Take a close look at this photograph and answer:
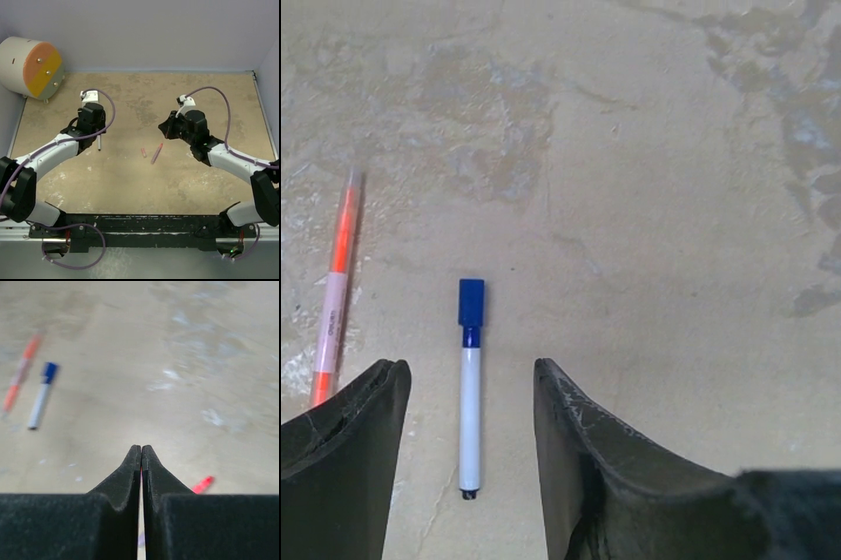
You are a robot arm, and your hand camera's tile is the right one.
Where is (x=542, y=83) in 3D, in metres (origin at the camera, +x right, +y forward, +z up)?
(-0.011, 0.271, 0.104)

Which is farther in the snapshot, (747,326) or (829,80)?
(829,80)

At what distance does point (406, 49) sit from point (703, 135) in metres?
0.166

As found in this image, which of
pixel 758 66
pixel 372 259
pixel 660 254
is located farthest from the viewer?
pixel 758 66

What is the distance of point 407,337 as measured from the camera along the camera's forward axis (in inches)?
9.57

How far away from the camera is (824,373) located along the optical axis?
274 mm

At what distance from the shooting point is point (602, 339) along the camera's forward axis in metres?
0.258

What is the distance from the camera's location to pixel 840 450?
0.271 m

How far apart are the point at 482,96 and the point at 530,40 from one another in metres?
0.042

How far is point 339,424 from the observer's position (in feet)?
0.287

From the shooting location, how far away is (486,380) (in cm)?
24.7

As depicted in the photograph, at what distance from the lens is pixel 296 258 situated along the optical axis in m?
0.239

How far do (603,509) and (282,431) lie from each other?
5.8cm

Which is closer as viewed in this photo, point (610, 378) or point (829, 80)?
point (610, 378)

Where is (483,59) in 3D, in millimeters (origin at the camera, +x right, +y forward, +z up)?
(-42, 268, 118)

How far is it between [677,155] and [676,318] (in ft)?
0.282

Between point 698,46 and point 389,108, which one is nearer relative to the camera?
point 389,108

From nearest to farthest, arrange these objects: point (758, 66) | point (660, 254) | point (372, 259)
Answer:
point (372, 259)
point (660, 254)
point (758, 66)

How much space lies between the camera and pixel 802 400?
0.271 meters

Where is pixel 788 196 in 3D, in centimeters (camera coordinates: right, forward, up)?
(11.9, 28.4, 4.4)

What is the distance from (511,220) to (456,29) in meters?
0.109

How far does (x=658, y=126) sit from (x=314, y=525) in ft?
0.835

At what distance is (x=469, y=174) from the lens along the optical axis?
25.8cm
